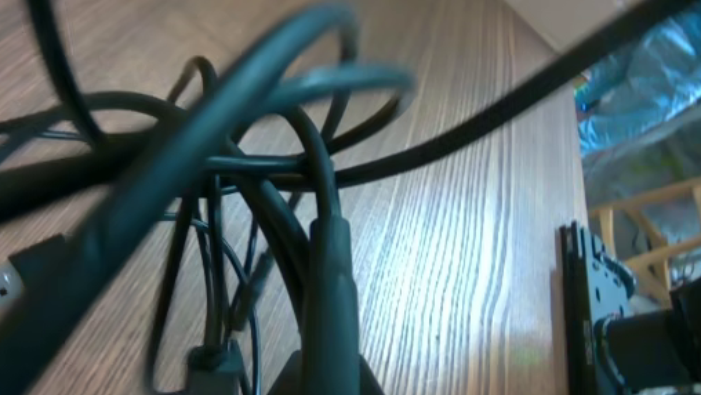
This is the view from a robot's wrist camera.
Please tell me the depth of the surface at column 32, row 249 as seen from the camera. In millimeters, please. Approx. 205 mm
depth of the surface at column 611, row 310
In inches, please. Approx. 17.7 in
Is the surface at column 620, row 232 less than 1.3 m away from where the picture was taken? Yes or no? No
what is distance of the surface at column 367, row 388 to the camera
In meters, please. Approx. 0.073 m
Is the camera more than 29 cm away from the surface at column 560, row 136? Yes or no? Yes
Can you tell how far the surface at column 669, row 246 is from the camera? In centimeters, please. Approx. 182.5 cm
